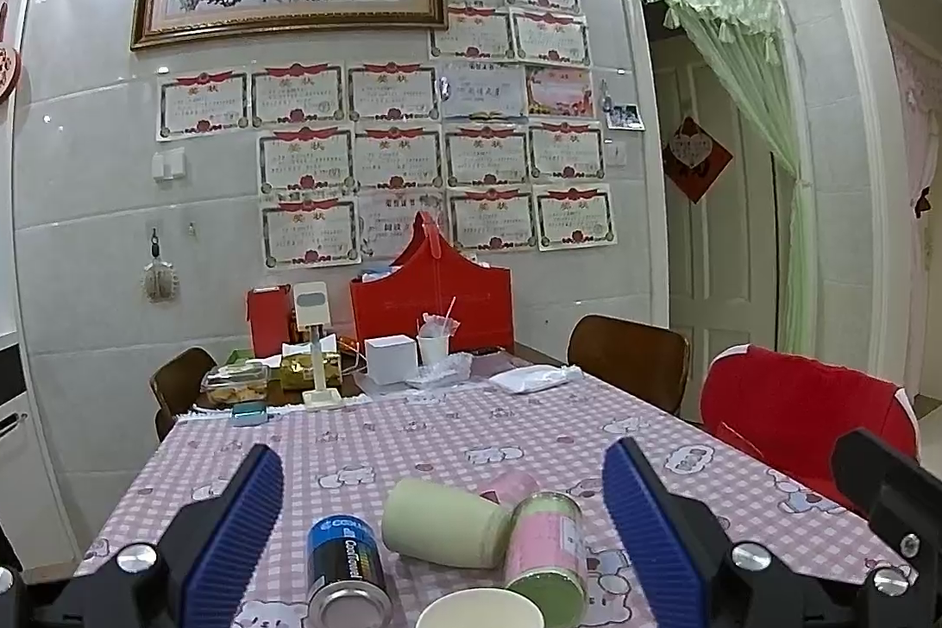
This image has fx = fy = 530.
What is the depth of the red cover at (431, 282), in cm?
138.1
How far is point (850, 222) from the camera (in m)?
1.745
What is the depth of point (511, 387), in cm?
100.8
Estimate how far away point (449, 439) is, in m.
0.795
